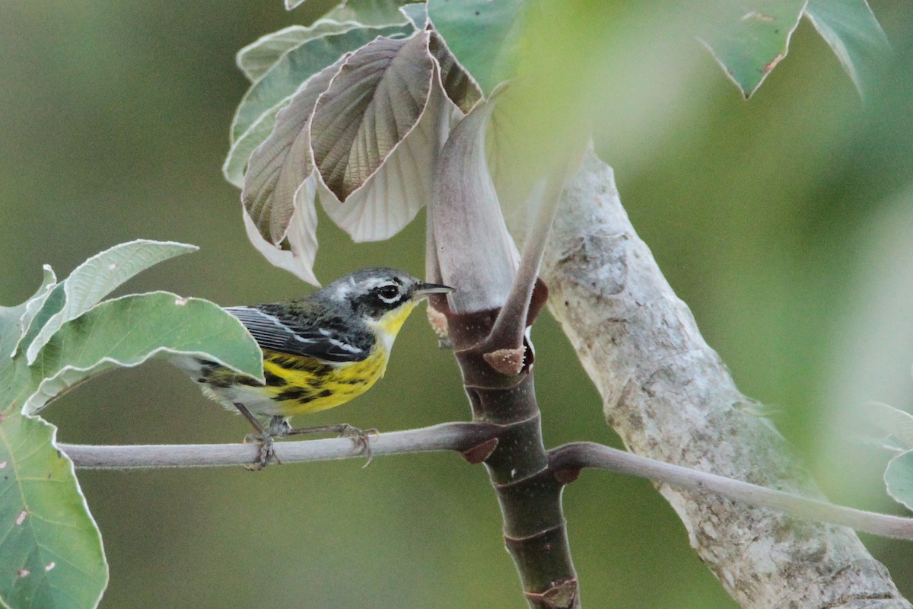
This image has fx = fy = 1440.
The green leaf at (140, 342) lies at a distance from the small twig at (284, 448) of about 7.8 centimeters.
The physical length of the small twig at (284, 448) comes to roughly 16.1 centimeters.
